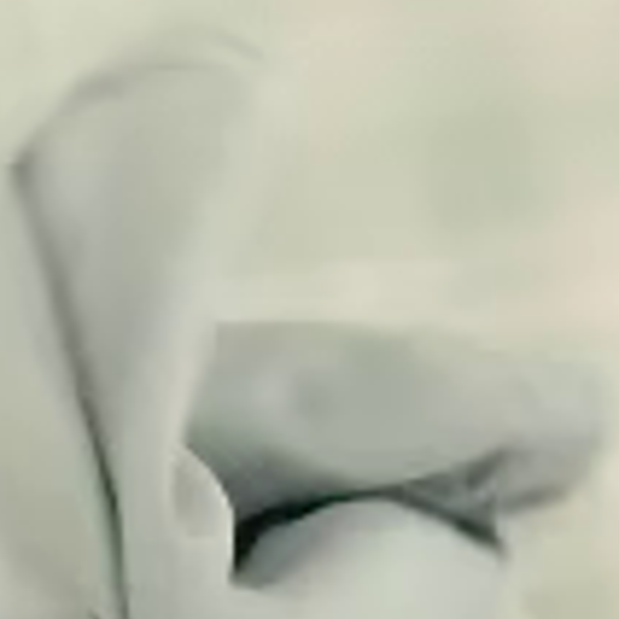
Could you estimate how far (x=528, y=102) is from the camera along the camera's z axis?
0.489 meters

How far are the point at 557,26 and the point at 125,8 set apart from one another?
0.476ft

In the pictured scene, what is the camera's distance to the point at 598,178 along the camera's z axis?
489mm

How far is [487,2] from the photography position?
1.613 ft

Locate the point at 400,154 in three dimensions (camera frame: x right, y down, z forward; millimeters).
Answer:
(29, -51, 476)

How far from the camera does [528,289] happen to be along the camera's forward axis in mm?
480

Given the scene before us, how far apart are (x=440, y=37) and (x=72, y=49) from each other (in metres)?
0.122

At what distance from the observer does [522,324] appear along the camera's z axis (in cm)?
47.8

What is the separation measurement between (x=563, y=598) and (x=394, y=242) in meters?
0.132

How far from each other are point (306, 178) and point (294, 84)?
0.106 ft

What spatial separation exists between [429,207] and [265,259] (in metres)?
0.057

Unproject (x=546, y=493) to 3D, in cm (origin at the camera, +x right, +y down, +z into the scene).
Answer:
(7.9, 6.2, 47.4)

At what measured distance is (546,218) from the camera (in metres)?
0.483

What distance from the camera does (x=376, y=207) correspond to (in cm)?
47.2

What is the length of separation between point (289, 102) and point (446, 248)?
71 mm

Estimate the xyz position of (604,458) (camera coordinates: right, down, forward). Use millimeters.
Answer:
(99, 50, 480)

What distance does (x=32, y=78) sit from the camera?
1.514ft

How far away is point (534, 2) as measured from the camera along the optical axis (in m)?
0.495
